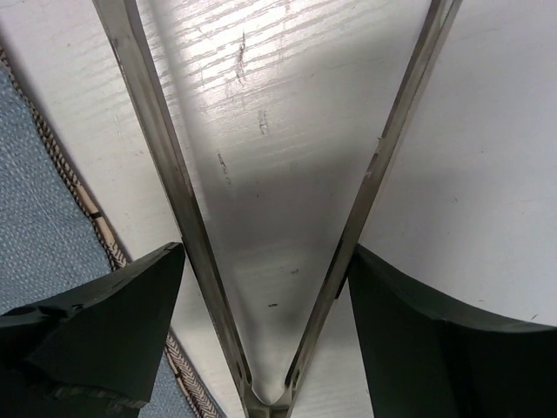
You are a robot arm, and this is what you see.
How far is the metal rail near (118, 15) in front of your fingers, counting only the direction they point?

That'd be 1.8 inches.

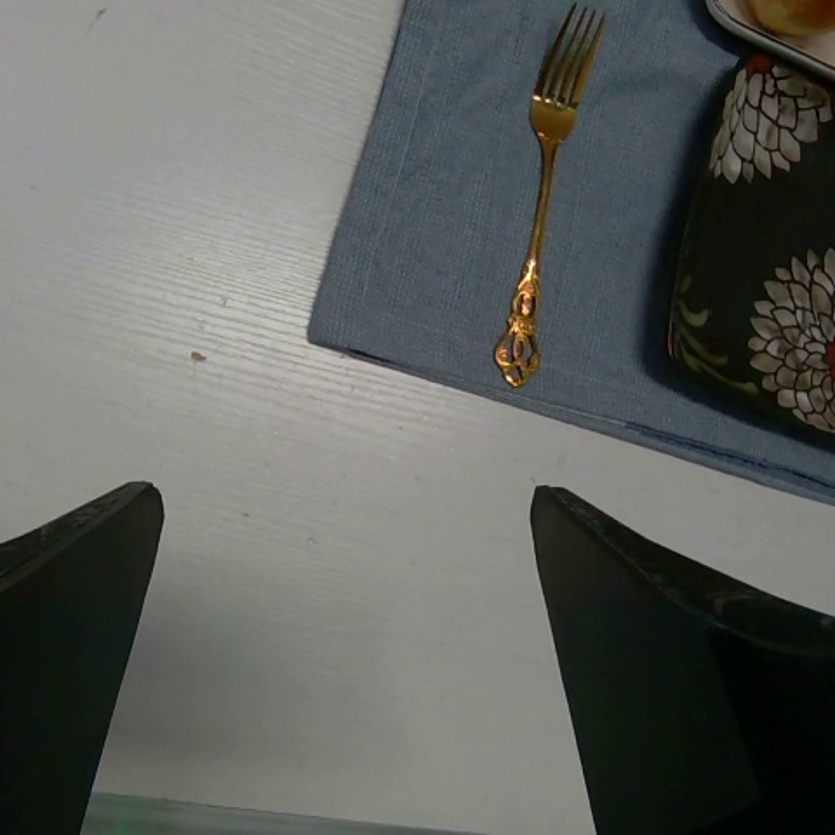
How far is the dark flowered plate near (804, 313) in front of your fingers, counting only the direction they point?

That'd be 9.0 inches.

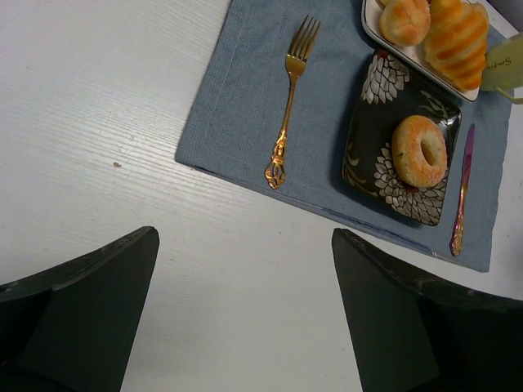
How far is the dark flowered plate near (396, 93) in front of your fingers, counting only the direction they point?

That'd be 12.3 inches.

